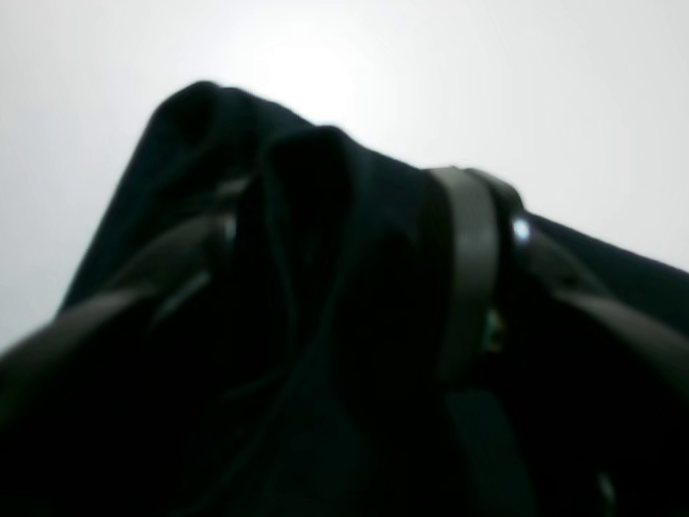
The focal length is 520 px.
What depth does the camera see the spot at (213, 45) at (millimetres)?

142 millimetres

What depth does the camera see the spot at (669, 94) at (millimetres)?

175 millimetres

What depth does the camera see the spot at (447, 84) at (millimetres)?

156 millimetres

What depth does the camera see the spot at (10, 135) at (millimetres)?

128 millimetres

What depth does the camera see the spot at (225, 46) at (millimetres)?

143 millimetres

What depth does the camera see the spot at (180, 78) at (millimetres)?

139 millimetres

